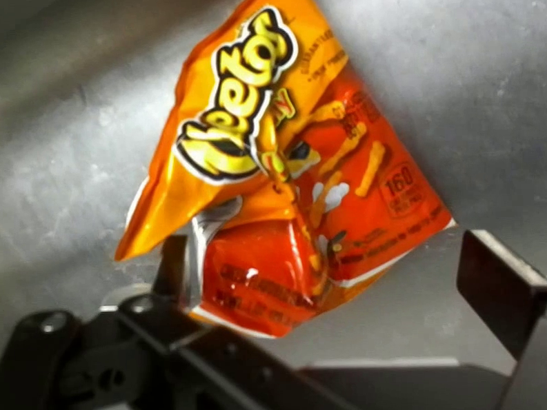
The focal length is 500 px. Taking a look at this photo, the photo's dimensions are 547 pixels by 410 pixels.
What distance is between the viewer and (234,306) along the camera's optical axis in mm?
174

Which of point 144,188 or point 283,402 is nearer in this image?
point 283,402

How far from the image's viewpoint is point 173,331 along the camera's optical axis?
0.100 metres

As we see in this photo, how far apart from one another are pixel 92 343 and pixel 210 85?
9.2cm

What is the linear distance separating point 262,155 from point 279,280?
4.9cm

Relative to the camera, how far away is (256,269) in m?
0.176

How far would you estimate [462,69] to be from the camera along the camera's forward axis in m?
0.193

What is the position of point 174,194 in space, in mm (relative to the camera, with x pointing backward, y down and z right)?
(-159, -3, -32)

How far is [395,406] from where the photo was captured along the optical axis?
8.6 cm

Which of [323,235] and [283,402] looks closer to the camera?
[283,402]

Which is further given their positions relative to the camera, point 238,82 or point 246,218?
point 246,218

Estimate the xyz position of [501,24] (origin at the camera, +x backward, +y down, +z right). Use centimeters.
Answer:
(-18.7, -6.5, 8.1)

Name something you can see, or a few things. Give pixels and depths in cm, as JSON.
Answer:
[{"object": "orange packet", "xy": [266, 146], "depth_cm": 15.0}]

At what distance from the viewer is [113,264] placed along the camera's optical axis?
9.26 inches

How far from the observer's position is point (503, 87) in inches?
7.62

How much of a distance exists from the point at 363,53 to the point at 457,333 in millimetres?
126

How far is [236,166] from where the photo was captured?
0.159m

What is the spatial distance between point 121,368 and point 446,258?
6.00 inches
